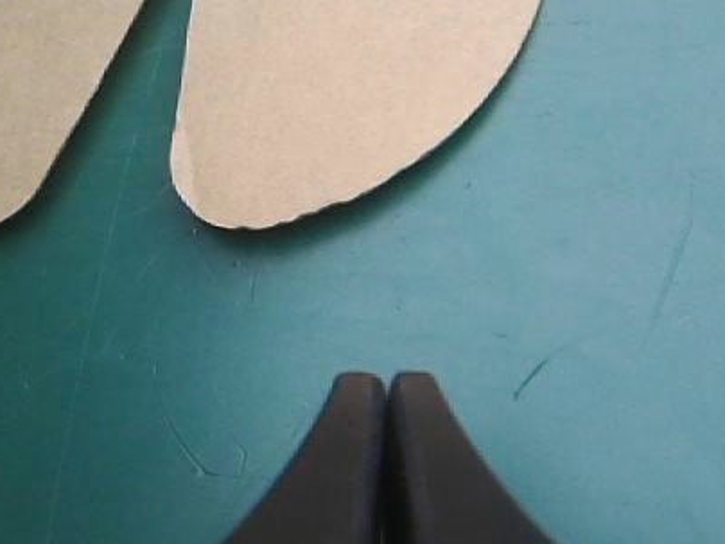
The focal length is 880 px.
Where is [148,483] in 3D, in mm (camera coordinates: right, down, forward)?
(-50, 49, 212)

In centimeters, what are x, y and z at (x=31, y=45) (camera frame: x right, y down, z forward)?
(-9.0, -6.2, 24.1)

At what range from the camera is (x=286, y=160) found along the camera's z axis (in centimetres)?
22.6

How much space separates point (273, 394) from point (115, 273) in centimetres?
5.1

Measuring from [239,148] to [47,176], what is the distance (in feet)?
0.167

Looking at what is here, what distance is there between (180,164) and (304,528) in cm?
16.0

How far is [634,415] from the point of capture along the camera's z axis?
0.205m

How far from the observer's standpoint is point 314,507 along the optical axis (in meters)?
0.086

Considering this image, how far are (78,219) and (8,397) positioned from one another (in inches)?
1.82

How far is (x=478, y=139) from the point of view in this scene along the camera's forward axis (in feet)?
0.734

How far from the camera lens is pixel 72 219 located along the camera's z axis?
0.229 meters

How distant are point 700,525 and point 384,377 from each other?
76mm

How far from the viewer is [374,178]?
8.76 inches

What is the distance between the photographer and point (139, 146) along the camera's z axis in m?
0.232

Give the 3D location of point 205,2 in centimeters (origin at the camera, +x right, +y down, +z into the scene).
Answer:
(-4.3, -7.4, 23.9)

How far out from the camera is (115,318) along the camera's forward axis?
0.222 m

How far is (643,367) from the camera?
0.208 m

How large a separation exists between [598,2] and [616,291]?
0.078 metres
